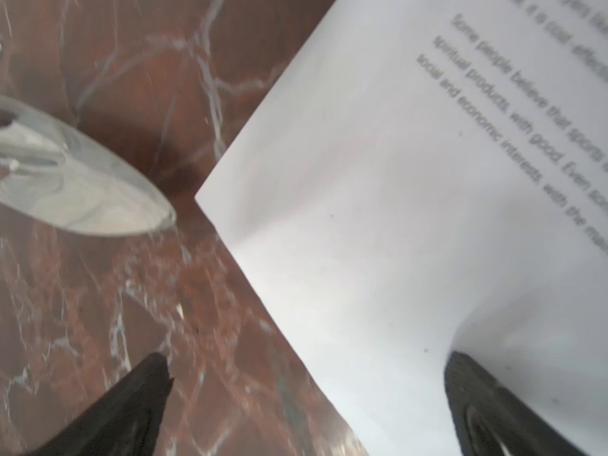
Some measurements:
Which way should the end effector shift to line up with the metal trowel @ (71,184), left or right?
left
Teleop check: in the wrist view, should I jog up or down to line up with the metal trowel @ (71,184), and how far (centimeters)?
up 2.9
